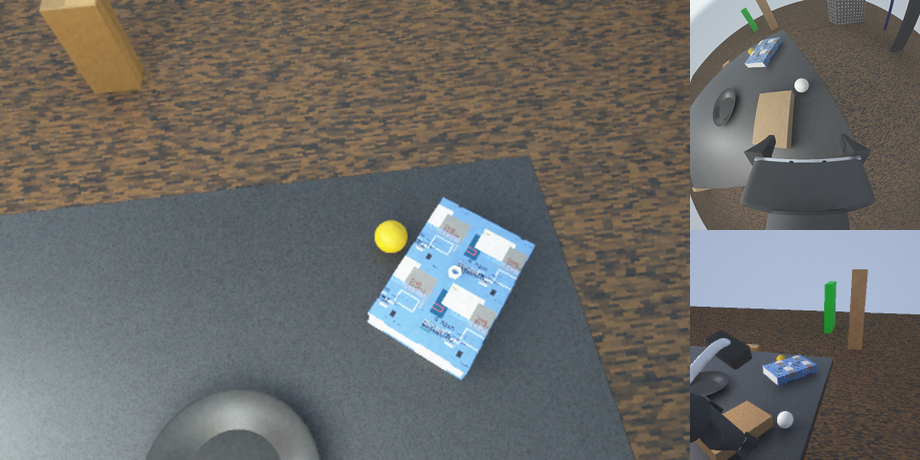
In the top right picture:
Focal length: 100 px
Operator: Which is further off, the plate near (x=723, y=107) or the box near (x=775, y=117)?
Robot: The plate
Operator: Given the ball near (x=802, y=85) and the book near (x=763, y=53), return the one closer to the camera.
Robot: The ball
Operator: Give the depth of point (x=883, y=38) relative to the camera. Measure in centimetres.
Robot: 116.4 centimetres
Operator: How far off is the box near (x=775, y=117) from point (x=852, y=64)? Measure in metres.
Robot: 1.257 metres
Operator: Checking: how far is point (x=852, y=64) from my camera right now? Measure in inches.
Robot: 43.7 inches
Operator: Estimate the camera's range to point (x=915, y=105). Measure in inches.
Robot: 31.3 inches
